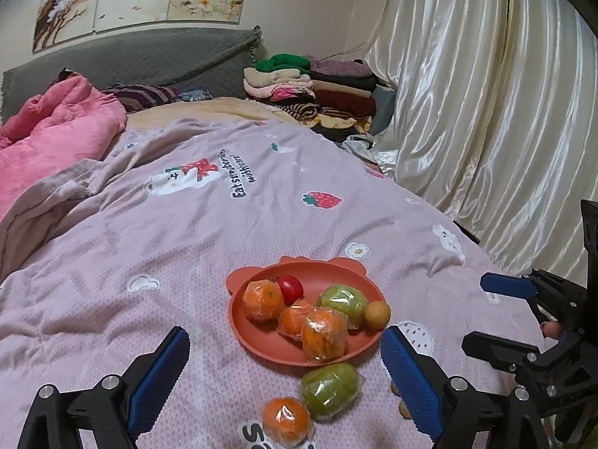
Which horizontal direction in the image must a gripper holding the small brown round fruit at 377,313 go to deliver it to the plastic-wrapped orange at 264,299, right or left? -> Left
If paint floods the photo upward from the bottom, does the green fruit at 328,388 stay clear of it longer than the plastic-wrapped orange at 264,299? -> No
Sweeping your gaze from the left side of the picture, which of the plastic-wrapped orange at 264,299 or the small brown round fruit at 377,313 would you notice earlier? -> The plastic-wrapped orange
